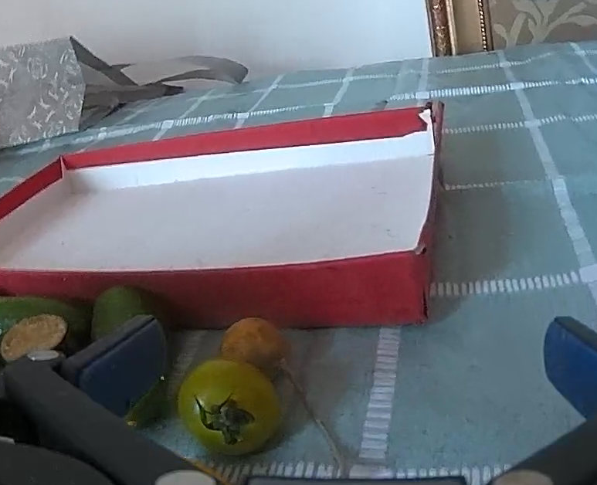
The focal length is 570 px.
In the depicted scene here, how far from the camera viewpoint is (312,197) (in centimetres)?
36.1

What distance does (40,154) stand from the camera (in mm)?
629

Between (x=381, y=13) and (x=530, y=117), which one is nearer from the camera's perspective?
(x=530, y=117)

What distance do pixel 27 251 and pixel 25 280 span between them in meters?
0.117

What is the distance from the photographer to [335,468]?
0.587 ft

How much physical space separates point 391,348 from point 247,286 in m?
0.064

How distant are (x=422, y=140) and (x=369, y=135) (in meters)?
0.037

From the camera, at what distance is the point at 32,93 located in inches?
25.35

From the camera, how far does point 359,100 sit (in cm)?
54.7

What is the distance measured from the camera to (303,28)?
2.759 ft

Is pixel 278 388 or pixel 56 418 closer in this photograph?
pixel 56 418

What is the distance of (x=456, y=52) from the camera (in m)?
0.713

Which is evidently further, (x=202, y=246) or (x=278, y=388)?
(x=202, y=246)

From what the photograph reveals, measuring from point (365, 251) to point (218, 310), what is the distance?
0.279ft

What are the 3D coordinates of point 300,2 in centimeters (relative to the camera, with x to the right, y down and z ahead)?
(-0.1, -36.2, 82.2)

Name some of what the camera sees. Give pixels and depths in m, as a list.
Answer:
- green tomato [229, 405]: 0.178 m

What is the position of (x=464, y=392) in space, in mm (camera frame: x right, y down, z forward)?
(58, 55, 196)

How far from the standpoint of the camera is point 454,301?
0.800 feet
